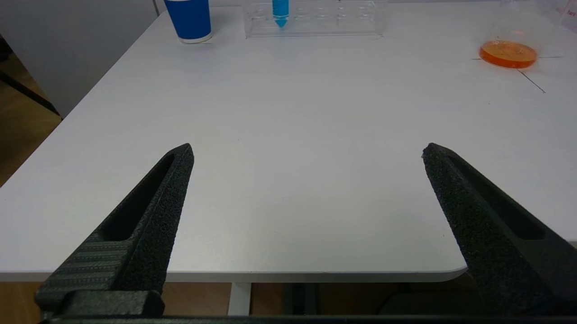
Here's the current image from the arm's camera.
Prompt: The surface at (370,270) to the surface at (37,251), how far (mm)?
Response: 256 mm

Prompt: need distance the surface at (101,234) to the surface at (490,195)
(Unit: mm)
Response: 112 mm

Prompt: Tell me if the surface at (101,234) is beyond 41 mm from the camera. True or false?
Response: True

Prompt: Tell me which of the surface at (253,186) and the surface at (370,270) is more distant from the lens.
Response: The surface at (253,186)

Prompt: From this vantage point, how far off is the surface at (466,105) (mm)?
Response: 335 mm

